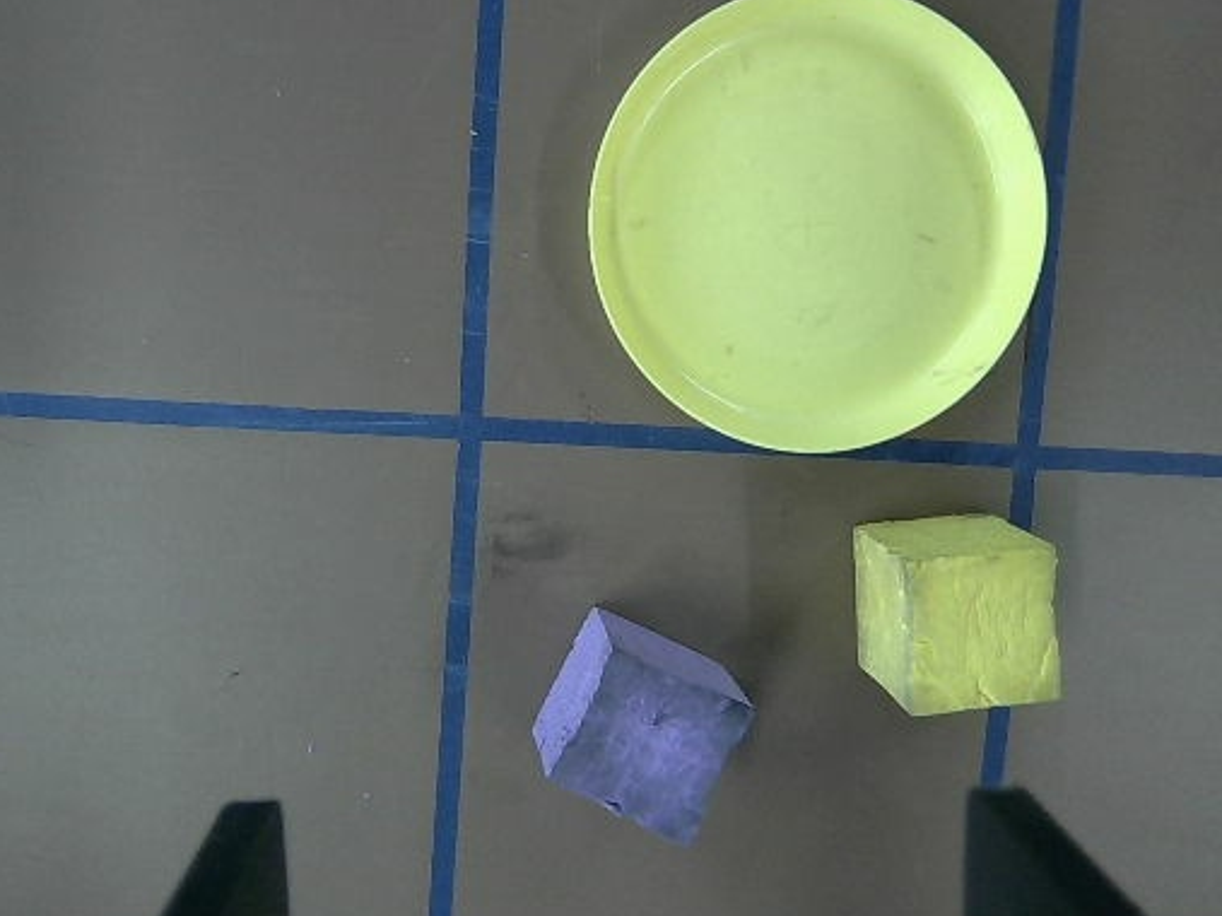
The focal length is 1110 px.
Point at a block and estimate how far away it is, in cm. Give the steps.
Pixel: (642, 719)
Endpoints: (554, 682), (722, 766)
Size in the image = sqrt((722 - 554)**2 + (766 - 682)**2) = 188 px
Physical size ~ 7.7 cm
Depth = focal length * physical size / size in the image = 1110 * 7.7 / 188 = 45.5 cm
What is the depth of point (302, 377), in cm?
45.9
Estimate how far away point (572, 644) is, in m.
0.477
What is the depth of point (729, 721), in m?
0.423
